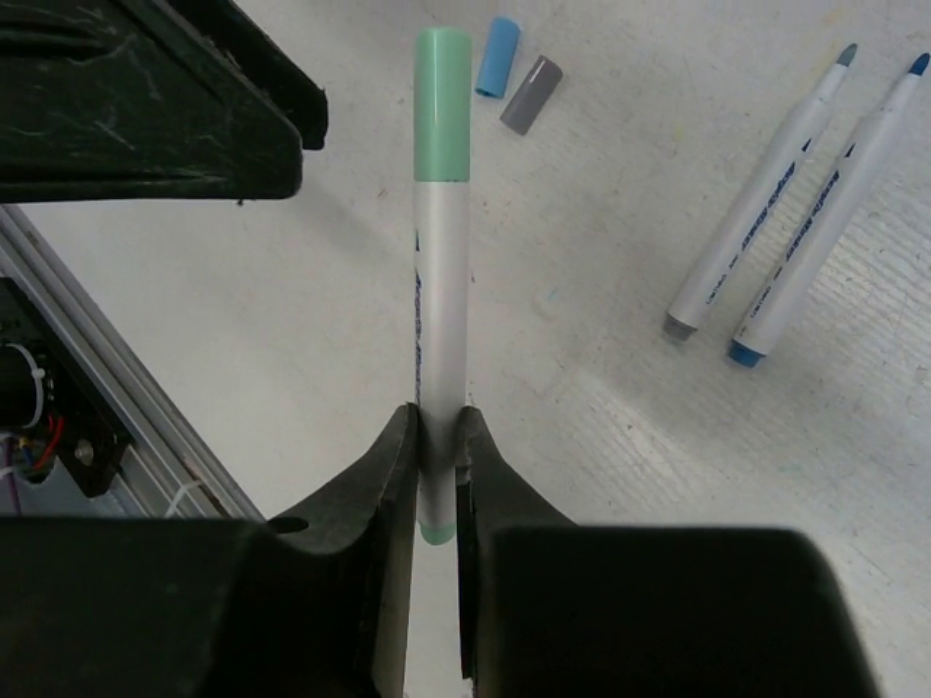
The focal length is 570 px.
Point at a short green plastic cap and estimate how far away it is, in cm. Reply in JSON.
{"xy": [444, 47], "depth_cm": 11.4}
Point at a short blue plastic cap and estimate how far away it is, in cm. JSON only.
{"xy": [502, 32], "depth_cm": 24.0}
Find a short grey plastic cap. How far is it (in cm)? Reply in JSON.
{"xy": [544, 76], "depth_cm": 23.5}
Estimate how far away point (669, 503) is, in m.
0.23
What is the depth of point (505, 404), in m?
0.27
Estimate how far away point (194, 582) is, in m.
0.03
